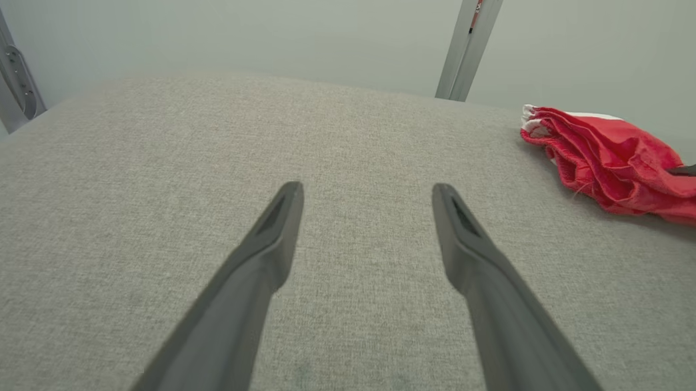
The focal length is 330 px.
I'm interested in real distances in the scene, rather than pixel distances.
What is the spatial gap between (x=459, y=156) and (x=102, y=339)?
0.29m

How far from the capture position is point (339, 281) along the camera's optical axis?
0.652ft

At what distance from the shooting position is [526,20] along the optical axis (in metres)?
0.62

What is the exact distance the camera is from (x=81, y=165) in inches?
9.95

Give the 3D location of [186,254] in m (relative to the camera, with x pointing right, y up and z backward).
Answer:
(-0.098, -0.036, -0.201)

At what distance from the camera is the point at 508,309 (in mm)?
69

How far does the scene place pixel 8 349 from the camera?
0.511 ft

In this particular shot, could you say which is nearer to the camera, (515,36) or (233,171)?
(233,171)

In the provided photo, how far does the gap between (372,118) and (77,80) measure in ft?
2.68

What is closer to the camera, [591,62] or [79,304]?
[79,304]

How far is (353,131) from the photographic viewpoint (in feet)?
1.05

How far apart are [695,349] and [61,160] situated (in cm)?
46.7

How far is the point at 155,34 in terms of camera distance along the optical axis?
2.240ft

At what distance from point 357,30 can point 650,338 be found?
0.65 metres

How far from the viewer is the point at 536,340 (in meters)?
0.06

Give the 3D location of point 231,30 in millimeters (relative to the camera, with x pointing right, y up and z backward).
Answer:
(-247, 350, -668)
